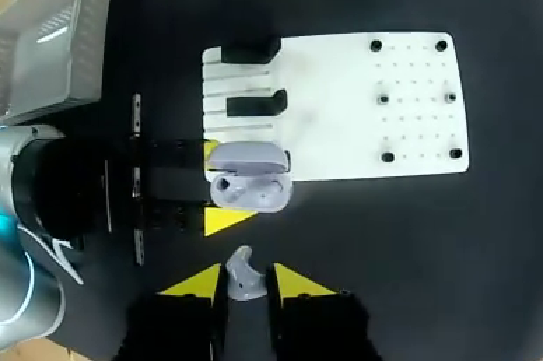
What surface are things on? They are on a dark, plain surface.
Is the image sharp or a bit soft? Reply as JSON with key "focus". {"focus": "a bit soft"}
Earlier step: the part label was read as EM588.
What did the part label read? The part label read EM588.
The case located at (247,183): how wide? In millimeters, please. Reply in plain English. Approximately 49 mm.
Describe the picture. Robot grippers with yellow-tipped fingers handle a small open case and a small pale object near a white board with black pegs.
